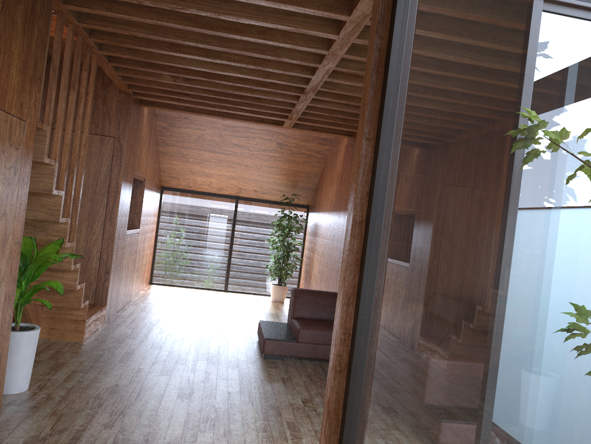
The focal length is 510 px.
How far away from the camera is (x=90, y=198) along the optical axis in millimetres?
5062

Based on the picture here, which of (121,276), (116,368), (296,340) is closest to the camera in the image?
(116,368)

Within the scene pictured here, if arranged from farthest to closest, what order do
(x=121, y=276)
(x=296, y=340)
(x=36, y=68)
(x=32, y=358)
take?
(x=121, y=276) > (x=296, y=340) > (x=32, y=358) > (x=36, y=68)

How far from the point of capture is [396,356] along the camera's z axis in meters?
1.62

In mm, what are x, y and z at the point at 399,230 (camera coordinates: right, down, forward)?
(323, 20, 1735)

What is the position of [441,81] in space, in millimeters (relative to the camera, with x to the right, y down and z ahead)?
(410, -427, 1527)

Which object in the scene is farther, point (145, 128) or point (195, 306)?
point (195, 306)

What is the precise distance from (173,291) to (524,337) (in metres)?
7.17

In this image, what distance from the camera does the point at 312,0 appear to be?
2589 millimetres

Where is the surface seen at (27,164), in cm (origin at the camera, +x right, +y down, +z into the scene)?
(-146, -32, 271)

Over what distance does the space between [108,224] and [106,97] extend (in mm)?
1252

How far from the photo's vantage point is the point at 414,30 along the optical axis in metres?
1.84

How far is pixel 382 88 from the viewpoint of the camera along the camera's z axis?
205 cm

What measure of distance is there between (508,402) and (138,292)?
6672 millimetres

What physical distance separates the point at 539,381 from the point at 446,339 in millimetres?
384

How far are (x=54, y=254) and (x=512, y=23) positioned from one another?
2.91 m

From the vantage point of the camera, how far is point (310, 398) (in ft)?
11.9

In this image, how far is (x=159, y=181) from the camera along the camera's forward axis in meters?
7.77

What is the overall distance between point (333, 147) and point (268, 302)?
255 cm

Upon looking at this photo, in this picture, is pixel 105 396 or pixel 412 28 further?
pixel 105 396

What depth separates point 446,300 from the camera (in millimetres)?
1312

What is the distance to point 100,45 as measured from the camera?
377 centimetres
